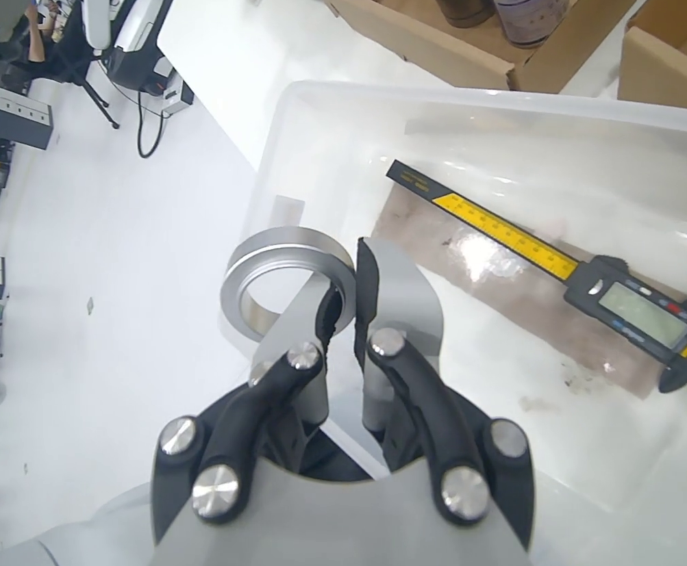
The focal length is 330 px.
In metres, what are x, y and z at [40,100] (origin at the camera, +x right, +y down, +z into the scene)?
(-4.318, -2.589, 4.289)

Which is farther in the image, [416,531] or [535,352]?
[535,352]

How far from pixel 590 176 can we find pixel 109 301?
3.087m

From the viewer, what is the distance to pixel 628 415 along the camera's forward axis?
17.9cm

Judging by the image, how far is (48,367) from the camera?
10.433 feet

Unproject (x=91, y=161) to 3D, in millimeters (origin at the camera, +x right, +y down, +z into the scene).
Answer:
(-2436, -1174, 3041)

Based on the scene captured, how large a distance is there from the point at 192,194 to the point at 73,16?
1.686 metres

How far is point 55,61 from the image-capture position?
2.299 meters

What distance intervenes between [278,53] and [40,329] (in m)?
4.483

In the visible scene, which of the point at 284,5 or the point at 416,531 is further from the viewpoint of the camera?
the point at 284,5

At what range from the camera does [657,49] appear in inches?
4.83

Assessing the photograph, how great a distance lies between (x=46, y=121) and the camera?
415.2 cm

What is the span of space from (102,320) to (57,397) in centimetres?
112.2

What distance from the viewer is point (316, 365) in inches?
3.33

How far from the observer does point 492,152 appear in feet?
0.749

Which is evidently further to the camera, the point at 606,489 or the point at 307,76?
the point at 307,76

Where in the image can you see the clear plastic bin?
[333,94]

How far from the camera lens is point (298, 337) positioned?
0.308ft

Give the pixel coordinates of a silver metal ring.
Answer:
(283, 261)
